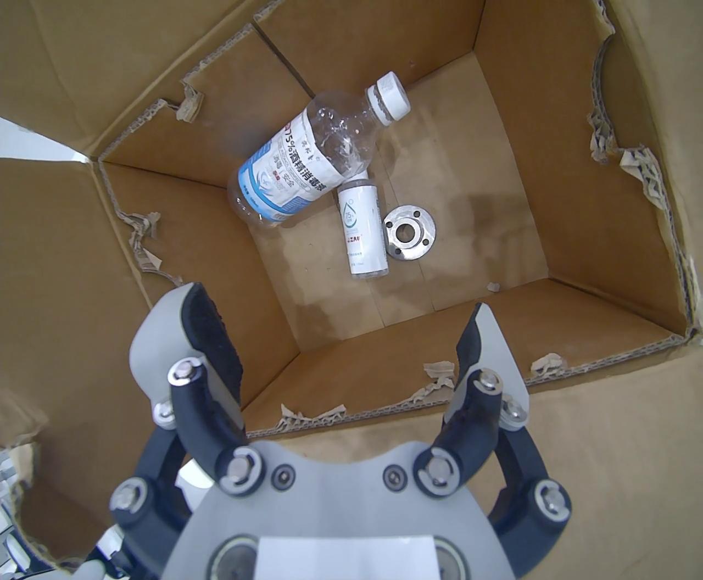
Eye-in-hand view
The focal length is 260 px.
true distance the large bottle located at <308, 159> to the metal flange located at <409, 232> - 123 millimeters.
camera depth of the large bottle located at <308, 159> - 212 millimeters.
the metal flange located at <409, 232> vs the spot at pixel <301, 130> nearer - The spot at pixel <301, 130>.
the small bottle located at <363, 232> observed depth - 249 millimeters.
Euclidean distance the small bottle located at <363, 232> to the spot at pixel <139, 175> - 203 millimeters.
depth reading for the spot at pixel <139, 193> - 214 millimeters.
